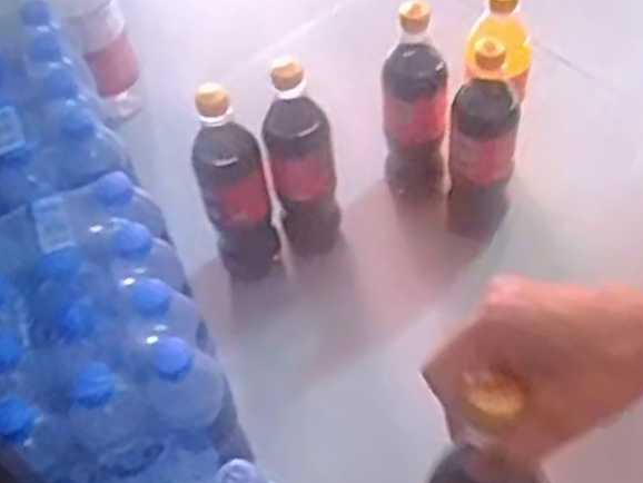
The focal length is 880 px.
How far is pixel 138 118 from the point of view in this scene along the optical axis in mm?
1235

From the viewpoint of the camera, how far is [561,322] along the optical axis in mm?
414

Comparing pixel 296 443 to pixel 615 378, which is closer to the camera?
pixel 615 378

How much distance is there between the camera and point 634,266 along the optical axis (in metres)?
1.282

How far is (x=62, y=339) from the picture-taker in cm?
72.6

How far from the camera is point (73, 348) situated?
729 mm

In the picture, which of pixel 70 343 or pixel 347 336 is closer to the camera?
pixel 70 343

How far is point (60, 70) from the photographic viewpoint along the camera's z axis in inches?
36.08

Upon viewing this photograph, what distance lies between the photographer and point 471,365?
0.435 metres

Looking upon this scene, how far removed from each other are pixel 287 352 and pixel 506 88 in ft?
1.224

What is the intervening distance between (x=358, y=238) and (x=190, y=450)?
0.586m

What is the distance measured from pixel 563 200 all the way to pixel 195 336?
2.251 feet

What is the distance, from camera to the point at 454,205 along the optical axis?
969 mm

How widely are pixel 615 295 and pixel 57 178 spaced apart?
602 millimetres

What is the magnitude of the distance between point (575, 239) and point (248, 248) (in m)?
0.532

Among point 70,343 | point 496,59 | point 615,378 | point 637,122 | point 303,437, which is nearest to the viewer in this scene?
point 615,378

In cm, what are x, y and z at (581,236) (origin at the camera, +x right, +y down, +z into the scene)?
(37.3, -0.7, 126.1)

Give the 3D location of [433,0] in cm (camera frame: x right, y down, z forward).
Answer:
(16.7, -36.0, 132.3)

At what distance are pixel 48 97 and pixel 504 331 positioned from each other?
0.638m

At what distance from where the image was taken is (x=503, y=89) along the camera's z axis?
87.7cm

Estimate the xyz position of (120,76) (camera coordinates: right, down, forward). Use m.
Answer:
(-0.253, -0.208, 1.123)

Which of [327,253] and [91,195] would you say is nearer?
[91,195]

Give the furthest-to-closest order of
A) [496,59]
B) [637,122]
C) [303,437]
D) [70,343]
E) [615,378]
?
[637,122] > [303,437] > [496,59] > [70,343] > [615,378]
